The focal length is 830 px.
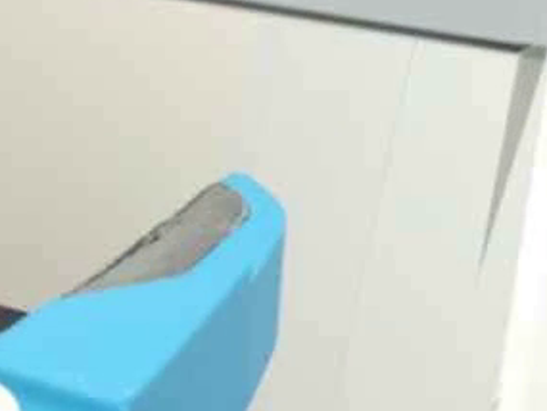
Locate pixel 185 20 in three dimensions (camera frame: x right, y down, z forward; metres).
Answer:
(-0.100, -0.210, 0.926)

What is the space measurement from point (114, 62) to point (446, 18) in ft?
2.696

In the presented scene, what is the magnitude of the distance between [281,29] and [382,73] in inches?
4.02

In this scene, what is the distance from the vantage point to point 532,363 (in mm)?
164

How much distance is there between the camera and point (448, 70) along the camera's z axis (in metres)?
0.274

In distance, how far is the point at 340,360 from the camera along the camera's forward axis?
331 mm

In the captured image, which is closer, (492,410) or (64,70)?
(492,410)

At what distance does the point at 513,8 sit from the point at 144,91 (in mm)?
815

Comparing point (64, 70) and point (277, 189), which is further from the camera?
point (64, 70)

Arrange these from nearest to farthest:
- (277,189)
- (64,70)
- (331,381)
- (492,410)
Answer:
(492,410) → (331,381) → (277,189) → (64,70)

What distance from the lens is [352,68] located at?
335mm

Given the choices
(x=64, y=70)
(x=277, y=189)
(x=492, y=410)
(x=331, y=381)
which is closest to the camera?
(x=492, y=410)

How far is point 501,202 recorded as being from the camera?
18.2 cm

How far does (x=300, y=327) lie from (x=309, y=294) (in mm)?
16

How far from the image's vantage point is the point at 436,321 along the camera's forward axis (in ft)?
0.907

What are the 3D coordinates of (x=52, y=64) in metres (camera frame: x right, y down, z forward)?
(-0.260, -0.166, 0.960)

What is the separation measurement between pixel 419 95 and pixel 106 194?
74.2cm

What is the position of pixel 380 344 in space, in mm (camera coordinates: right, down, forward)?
(37, 48, 306)

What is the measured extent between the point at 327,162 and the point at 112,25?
65.2 cm

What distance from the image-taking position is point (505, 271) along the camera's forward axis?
171 millimetres

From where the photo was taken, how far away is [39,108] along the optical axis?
0.976 meters

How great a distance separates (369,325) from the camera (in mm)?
313
